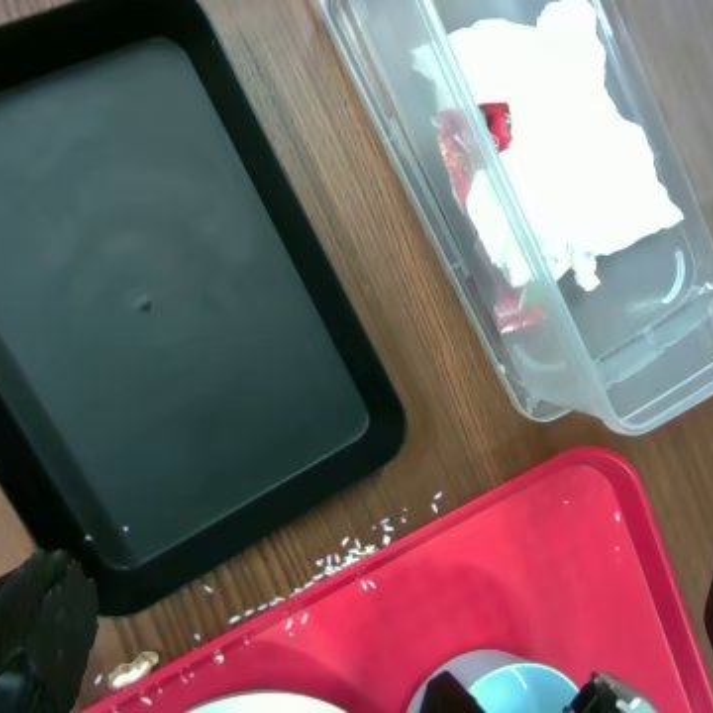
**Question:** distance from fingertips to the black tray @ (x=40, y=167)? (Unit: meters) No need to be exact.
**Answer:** 0.33 meters

